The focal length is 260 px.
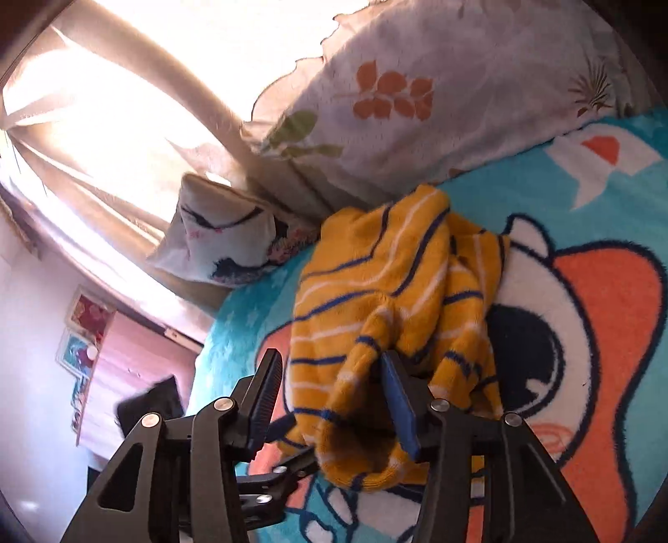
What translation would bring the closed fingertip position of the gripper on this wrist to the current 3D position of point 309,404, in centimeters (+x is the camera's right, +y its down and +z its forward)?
(-1.4, 4.0, 2.6)

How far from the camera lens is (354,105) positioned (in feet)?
0.666

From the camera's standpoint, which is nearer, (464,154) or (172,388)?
(172,388)

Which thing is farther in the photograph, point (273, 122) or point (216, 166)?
point (216, 166)

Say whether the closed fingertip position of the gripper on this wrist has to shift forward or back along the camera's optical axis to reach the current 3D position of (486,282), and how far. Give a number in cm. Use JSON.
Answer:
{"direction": "forward", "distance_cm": 3.8}

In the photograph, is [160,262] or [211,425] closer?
[211,425]

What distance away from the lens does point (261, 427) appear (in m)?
0.078

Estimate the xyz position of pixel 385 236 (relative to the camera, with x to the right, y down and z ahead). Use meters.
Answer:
(0.038, -0.034, 0.168)

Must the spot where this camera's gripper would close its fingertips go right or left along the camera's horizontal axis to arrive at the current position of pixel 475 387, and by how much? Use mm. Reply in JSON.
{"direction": "right", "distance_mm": 86}

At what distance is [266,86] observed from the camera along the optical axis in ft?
0.743

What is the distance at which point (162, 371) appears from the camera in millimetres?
1575

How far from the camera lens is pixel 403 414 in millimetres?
75

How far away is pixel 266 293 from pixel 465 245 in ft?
1.358

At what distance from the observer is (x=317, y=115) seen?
0.224 m

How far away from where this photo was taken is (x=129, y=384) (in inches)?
53.57

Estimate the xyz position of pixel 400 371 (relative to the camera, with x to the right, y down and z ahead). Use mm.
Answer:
(27, 32, 91)

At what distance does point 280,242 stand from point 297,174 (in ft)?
0.429

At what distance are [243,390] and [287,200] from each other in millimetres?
397

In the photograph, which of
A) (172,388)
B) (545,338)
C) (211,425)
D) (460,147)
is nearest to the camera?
(211,425)

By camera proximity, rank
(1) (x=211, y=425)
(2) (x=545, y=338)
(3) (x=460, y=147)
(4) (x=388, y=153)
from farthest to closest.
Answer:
(4) (x=388, y=153) > (3) (x=460, y=147) > (2) (x=545, y=338) > (1) (x=211, y=425)

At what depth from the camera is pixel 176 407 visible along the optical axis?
0.170 metres

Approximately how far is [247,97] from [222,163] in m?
0.140

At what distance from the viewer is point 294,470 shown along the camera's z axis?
0.424 ft

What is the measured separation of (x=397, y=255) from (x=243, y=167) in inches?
13.08

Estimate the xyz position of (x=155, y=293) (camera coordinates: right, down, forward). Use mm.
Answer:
(-873, 34, 1080)

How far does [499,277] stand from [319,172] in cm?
25.3

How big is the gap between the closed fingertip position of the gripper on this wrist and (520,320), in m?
0.137
